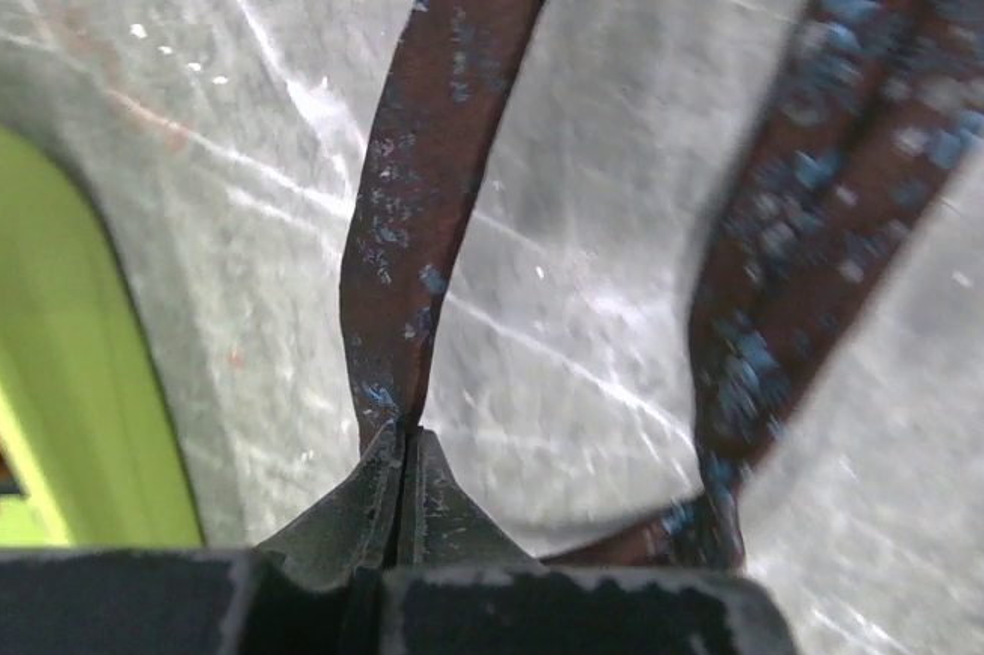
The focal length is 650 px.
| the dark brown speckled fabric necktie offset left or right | 10.7 centimeters right |
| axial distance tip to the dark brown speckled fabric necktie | 6.1 centimeters |
